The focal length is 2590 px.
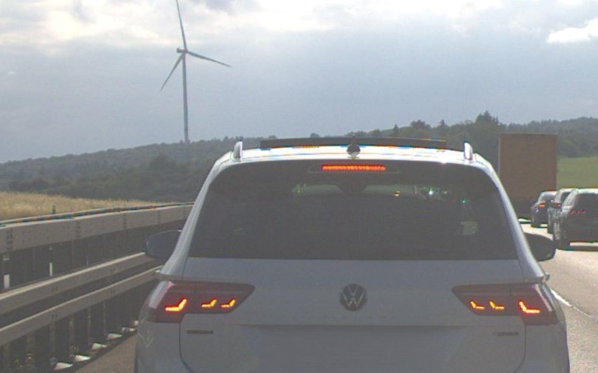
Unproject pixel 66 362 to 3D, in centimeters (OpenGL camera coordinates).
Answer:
(-195, -146, -2170)

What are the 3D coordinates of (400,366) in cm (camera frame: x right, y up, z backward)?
(39, -70, -1009)

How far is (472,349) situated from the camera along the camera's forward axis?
10129 mm

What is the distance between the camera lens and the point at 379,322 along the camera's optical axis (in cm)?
1018

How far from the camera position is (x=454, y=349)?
400 inches

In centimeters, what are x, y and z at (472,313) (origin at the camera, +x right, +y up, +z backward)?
(68, -49, -1011)

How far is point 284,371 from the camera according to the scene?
10133 millimetres

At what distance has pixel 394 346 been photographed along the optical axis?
1015cm

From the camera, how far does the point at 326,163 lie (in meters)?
10.5

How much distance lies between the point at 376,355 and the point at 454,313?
0.34 metres

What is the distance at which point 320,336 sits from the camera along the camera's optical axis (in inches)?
398

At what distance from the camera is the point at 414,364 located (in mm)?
10119

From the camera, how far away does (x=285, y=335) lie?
33.2 feet
